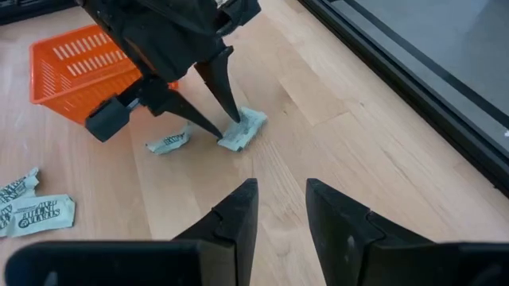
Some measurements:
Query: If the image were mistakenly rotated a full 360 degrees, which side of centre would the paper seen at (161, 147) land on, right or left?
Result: left
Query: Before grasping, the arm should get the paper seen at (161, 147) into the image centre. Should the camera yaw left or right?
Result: left
